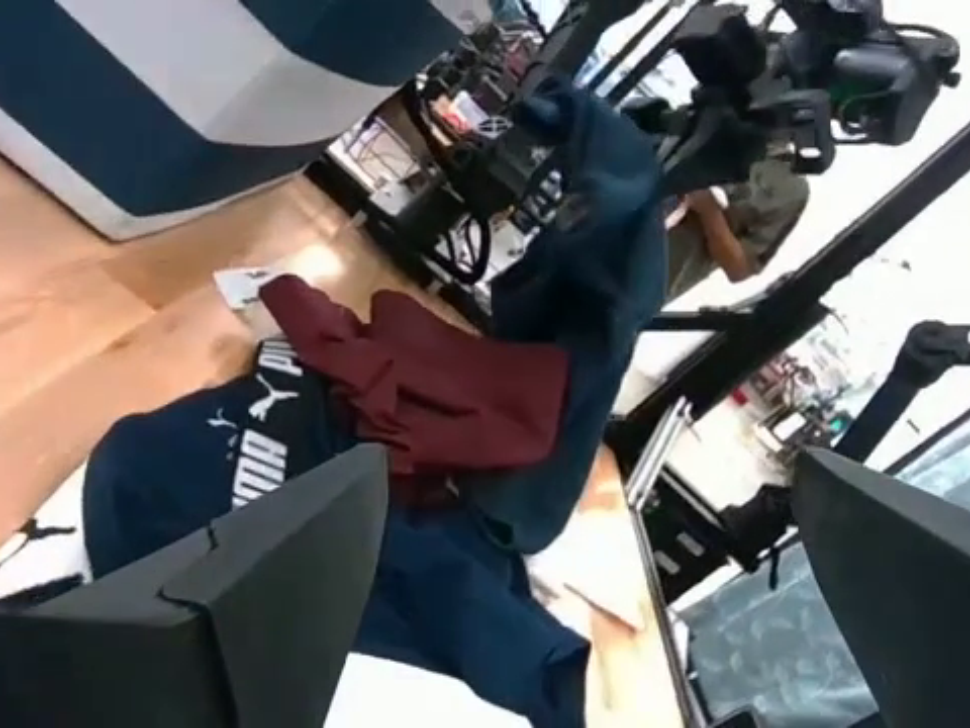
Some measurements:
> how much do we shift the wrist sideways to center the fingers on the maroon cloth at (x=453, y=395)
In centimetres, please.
left by 6.0
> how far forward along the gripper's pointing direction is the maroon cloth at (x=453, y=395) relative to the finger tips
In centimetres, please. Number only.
30.4
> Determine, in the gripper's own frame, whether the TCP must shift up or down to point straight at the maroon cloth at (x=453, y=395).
down
